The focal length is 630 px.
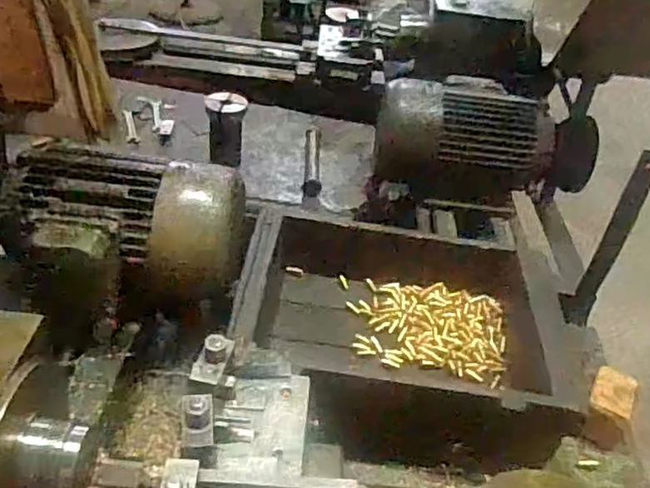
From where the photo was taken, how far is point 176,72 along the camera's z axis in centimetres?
140.7

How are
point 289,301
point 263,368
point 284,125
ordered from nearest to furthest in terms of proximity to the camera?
point 263,368 → point 289,301 → point 284,125

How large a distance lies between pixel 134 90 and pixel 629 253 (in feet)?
5.579

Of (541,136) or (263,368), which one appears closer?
(263,368)

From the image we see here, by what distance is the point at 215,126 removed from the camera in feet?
3.371

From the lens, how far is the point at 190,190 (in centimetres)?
74.5

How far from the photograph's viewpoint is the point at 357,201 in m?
1.033

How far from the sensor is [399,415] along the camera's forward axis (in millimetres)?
796

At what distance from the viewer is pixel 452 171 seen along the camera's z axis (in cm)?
102.4

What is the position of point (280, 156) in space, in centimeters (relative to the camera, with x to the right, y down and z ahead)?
(-7.8, -15.4, 111.8)

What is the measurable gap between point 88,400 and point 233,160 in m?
0.490

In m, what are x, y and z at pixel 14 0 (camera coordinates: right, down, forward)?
(-0.386, -0.303, 0.783)

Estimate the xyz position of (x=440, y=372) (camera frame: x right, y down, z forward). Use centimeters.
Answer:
(15.9, 17.6, 86.4)

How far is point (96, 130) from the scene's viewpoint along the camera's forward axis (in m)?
0.890

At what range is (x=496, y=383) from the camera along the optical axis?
0.854 meters

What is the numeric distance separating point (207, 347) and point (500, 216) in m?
0.632

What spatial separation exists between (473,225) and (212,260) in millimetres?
486

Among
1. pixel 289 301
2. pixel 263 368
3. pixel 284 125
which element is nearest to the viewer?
pixel 263 368

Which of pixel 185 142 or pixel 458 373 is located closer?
pixel 458 373

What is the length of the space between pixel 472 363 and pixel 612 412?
0.187 m

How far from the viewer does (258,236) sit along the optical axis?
890mm

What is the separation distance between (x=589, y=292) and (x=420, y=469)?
1.470ft
